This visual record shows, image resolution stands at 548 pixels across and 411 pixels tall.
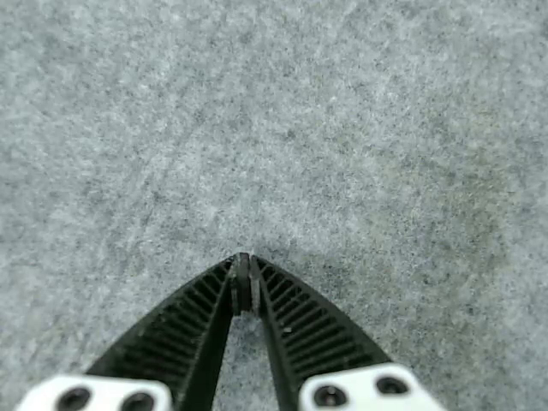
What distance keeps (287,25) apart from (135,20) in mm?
57

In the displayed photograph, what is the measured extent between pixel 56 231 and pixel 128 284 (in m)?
0.032

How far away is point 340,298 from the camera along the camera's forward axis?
13.6cm

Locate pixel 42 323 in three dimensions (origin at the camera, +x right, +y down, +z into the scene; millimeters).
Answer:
(-75, 41, 133)

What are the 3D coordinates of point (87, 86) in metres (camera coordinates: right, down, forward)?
(-0.065, -0.042, 0.144)

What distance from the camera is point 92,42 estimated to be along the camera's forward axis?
14.6 centimetres

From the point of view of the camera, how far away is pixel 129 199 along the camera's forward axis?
138mm

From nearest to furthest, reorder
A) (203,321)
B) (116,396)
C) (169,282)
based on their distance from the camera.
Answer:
(116,396), (203,321), (169,282)

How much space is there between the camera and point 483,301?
13.9cm

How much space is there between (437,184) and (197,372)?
4.21 inches

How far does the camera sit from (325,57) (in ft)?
0.471

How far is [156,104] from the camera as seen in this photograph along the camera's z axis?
0.140 m

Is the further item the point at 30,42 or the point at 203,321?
the point at 30,42

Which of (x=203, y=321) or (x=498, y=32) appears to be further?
(x=498, y=32)

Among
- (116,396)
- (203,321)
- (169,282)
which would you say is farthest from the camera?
(169,282)

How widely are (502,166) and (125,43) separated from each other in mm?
146

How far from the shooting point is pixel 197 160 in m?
0.138

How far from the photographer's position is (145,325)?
0.091 meters

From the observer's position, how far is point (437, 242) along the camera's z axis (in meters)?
0.140

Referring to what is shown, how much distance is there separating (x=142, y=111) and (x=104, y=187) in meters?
0.030

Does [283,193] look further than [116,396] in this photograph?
Yes

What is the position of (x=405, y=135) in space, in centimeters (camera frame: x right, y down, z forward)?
(5.2, -2.4, 14.3)

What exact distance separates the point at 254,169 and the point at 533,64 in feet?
0.374
